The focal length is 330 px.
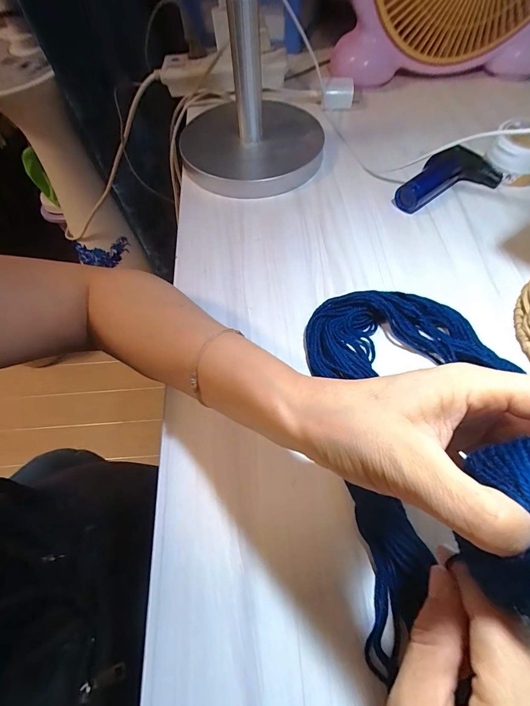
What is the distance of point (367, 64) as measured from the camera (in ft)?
1.583

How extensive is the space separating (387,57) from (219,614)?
67.5 centimetres

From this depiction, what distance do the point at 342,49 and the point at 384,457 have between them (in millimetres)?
602

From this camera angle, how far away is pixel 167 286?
0.806 feet

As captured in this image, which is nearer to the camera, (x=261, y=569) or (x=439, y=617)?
(x=439, y=617)

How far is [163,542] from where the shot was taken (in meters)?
0.213

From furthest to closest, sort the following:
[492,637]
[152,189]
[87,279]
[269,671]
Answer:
1. [152,189]
2. [87,279]
3. [269,671]
4. [492,637]

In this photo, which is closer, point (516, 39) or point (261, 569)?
point (261, 569)

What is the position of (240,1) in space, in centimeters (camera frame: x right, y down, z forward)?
(-2.2, -31.8, 29.9)

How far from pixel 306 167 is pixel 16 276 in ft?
1.024

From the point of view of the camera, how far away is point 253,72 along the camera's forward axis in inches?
14.19

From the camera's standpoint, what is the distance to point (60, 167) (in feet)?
2.409

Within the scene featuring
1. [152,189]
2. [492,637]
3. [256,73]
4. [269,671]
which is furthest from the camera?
[152,189]

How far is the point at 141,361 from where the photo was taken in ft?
0.782

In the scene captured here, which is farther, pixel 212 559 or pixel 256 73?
pixel 256 73

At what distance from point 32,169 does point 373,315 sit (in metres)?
1.109

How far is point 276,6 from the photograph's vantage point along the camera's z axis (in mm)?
532

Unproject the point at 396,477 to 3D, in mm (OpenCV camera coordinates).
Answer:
(48, 46, 122)

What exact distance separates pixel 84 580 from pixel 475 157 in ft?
2.040

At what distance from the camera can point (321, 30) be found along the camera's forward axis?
59.6 cm

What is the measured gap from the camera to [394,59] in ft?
1.572

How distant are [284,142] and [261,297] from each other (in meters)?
0.214

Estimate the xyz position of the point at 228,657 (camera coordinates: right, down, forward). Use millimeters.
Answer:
(-20, 172, 186)
